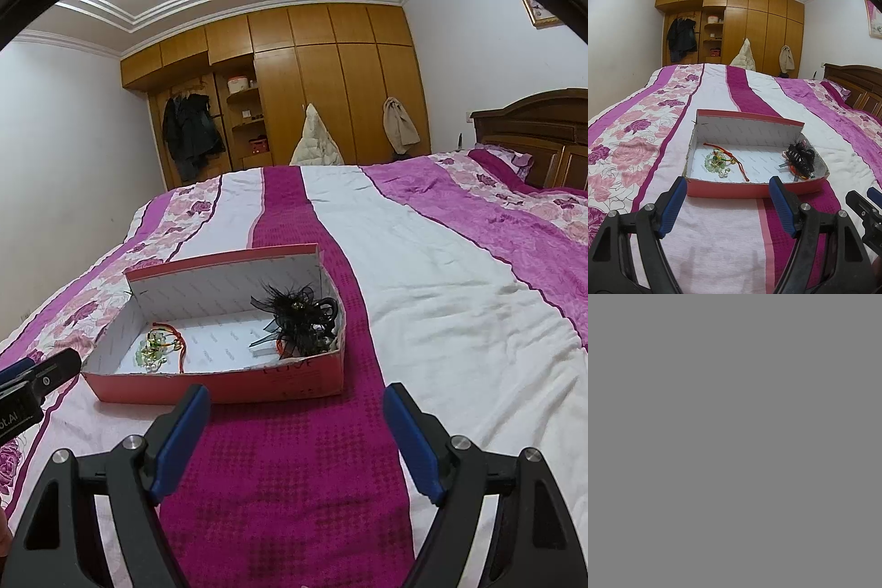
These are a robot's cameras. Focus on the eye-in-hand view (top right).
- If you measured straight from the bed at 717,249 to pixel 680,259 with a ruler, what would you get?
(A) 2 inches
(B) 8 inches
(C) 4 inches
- A
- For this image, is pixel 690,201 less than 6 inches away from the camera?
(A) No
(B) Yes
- A
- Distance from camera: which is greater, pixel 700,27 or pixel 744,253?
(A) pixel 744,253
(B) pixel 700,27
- B
